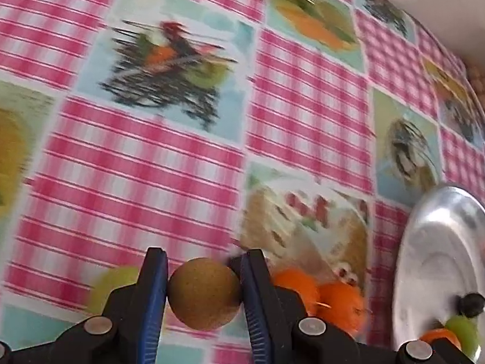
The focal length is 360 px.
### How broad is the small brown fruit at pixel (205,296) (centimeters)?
2.3 centimeters

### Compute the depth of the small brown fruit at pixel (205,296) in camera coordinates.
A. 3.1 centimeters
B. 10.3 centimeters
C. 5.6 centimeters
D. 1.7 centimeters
B.

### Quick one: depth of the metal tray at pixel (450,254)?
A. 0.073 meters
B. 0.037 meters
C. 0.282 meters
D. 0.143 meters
C.

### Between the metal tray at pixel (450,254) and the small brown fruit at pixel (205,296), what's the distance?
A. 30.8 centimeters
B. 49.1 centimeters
A.

